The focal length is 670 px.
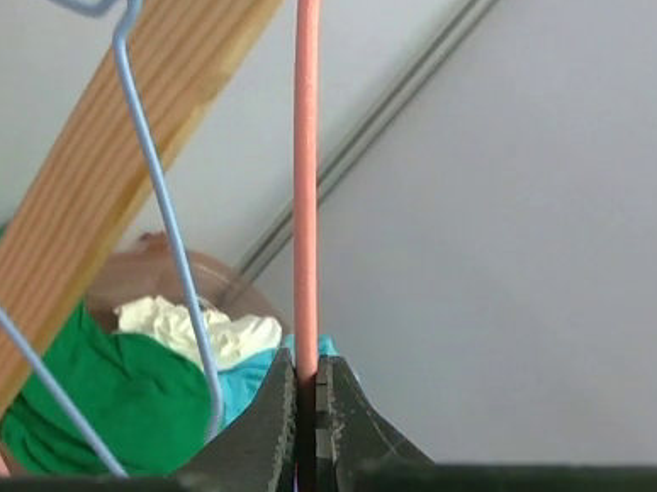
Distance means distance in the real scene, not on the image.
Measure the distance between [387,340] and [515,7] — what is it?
0.450 meters

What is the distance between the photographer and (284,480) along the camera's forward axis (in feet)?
0.261

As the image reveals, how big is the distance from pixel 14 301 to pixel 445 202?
625 millimetres

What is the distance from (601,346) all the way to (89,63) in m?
0.620

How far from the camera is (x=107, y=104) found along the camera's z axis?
286 millimetres

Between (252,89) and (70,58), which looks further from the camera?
(252,89)

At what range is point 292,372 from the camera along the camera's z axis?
0.423 feet

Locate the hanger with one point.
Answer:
(306, 128)

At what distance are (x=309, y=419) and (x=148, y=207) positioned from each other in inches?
26.55

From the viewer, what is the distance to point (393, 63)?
83.8cm

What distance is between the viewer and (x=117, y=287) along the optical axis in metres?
0.767

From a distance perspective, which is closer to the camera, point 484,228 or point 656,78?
point 656,78

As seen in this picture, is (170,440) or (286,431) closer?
(286,431)

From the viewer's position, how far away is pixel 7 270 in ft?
1.068

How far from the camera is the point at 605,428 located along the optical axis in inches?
30.35

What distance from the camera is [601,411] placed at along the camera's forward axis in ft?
2.531

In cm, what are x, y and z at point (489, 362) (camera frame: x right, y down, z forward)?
(20.5, 14.8, 84.0)

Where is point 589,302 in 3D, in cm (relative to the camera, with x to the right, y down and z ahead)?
(30.6, 6.7, 77.6)
